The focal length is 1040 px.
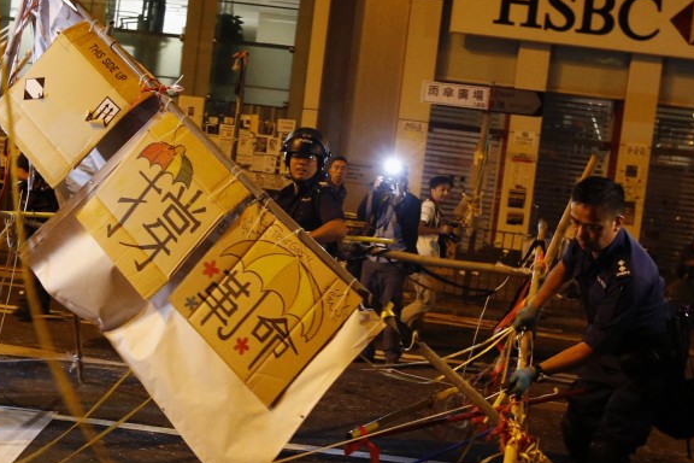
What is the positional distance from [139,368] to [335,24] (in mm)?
16717

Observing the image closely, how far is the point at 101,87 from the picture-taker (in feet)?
15.3

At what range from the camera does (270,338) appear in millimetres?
4140

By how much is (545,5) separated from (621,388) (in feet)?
51.0

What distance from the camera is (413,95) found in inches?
778

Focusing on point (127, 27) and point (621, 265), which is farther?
point (127, 27)

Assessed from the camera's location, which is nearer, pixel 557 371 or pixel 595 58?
pixel 557 371

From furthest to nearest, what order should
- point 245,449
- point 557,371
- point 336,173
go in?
point 336,173 → point 557,371 → point 245,449

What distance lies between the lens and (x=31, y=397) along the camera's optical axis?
7.33 m

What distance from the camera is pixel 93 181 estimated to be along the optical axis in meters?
4.45

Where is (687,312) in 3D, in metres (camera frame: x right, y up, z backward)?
(1.90, -0.46, -6.03)

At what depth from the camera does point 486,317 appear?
16.6 m

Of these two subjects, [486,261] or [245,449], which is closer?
[245,449]

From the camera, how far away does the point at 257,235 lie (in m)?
4.22

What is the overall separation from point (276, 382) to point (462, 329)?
428 inches

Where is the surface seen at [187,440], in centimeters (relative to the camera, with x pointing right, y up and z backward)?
(-64, -84, -414)

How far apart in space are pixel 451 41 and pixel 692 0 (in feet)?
14.6

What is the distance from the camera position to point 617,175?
67.6ft

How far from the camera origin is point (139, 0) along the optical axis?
20.2m

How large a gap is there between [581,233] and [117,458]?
3.03 metres

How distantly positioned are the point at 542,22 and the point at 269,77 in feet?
17.1

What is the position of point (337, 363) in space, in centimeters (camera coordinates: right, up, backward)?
(-4, -53, -415)

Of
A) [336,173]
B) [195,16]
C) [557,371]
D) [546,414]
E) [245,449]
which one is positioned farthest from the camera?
[195,16]
